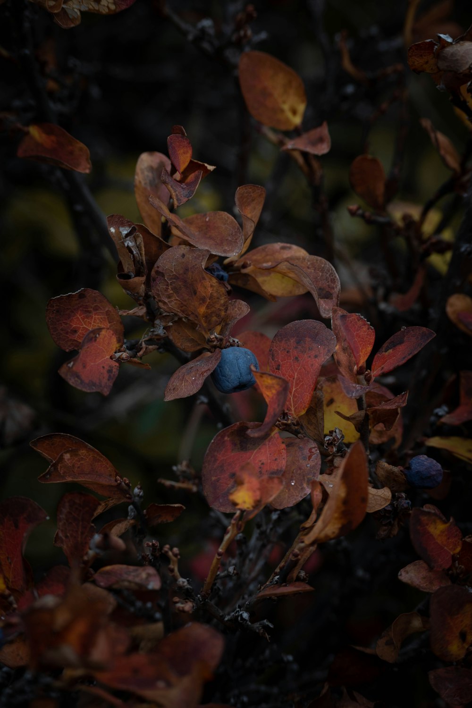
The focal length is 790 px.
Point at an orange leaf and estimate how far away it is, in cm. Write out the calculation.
Position in the image: (344, 499)
Edges: (323, 542), (363, 446)
Span in the image = sqrt((363 - 323)^2 + (542 - 446)^2) = 104 px
True span: about 1.6 cm
Distance = focal length * true span / span in the image = 790 * 1.6 / 104 = 12.2 cm
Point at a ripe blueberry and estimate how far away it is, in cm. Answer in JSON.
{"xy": [235, 370], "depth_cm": 14.0}
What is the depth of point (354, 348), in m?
0.14
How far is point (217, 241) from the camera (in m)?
0.14
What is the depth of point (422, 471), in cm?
14.8
